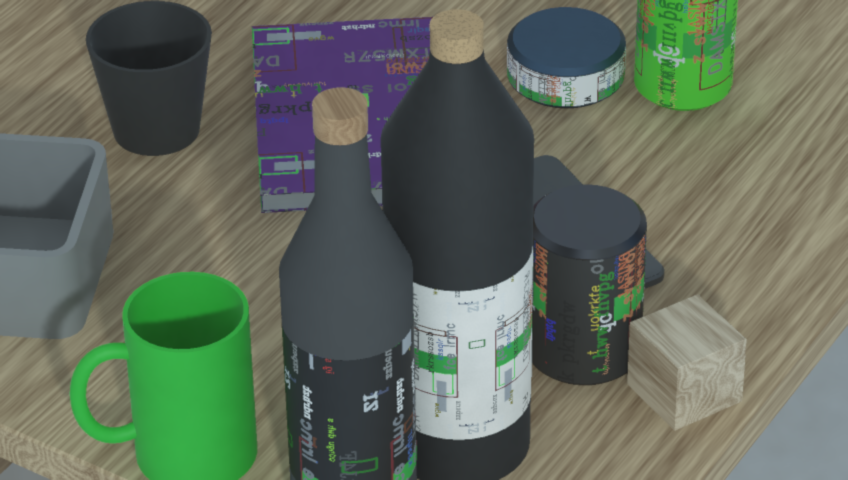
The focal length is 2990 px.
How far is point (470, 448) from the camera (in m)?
1.803
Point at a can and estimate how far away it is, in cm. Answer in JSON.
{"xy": [566, 57], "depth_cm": 211.8}
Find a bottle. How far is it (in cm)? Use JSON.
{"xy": [347, 316], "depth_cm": 166.8}
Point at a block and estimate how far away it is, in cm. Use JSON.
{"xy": [686, 362], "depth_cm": 183.3}
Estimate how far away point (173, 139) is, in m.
2.084
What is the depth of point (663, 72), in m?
2.102
